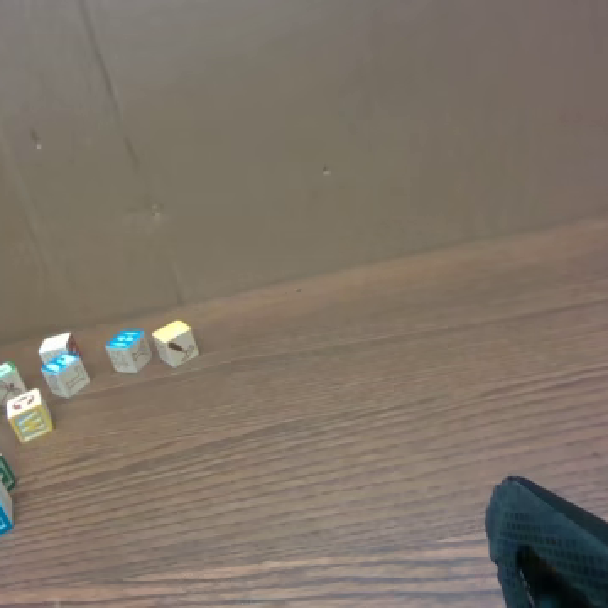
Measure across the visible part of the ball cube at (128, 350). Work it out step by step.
Physical size ≈ 4.2 cm
Edge pixels: (121, 331), (136, 370)
Size in the image = √((136 - 121)² + (370 - 331)²) = 42 px
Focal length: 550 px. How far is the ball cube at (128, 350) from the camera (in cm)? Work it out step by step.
Distance = focal length · physical size / size in the image = 550 · 4.2 / 42 = 55.0 cm
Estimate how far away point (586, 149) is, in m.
0.540
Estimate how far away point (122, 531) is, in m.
0.354
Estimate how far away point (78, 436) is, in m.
0.467
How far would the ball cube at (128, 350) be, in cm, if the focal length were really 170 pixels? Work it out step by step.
Distance = focal length · physical size / size in the image = 170 · 4.2 / 42 = 17.0 cm
